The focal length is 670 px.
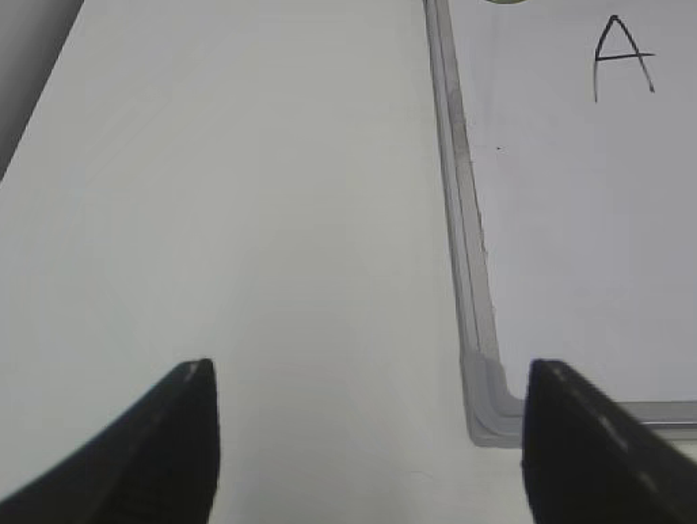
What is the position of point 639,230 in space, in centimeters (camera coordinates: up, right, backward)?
(2.0, 18.2, -42.0)

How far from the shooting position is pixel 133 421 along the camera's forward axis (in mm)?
96

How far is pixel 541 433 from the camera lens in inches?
4.31

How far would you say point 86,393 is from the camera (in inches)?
15.12

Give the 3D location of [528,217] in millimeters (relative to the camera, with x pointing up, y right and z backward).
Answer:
(29, 116, -431)

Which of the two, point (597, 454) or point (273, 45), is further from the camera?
point (273, 45)

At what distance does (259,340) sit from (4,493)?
0.152 metres

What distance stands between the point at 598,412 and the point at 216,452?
0.065 meters

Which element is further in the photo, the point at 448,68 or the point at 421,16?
the point at 421,16

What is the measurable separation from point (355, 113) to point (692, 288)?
0.853ft

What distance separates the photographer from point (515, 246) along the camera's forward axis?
41.8cm

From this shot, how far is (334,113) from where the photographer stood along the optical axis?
51.0 centimetres

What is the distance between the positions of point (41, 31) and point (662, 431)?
0.604m

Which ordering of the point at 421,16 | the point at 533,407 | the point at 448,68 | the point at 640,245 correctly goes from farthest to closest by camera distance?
the point at 421,16
the point at 448,68
the point at 640,245
the point at 533,407

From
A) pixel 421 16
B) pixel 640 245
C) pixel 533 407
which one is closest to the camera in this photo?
pixel 533 407

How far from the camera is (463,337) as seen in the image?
38.7 centimetres

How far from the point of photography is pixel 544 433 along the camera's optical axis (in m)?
0.109

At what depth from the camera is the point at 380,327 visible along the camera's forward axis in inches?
15.63

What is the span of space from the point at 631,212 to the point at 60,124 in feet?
1.390

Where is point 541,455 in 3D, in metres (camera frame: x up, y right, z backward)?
(-0.031, 0.031, -0.110)

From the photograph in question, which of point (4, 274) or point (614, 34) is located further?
point (614, 34)

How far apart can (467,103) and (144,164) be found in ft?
0.802

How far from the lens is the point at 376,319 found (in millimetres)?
400
